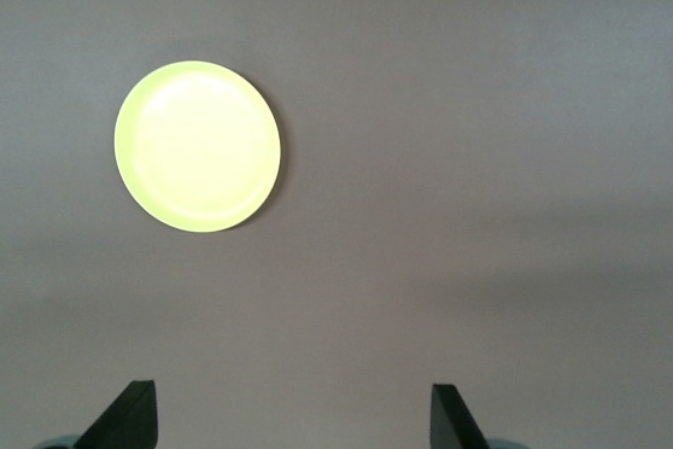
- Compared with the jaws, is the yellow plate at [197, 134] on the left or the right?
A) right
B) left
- B)
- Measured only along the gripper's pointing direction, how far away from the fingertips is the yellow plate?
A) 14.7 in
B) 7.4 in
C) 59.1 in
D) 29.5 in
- A)
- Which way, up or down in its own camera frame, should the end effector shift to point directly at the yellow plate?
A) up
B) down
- A)
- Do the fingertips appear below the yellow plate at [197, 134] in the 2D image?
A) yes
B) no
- A)
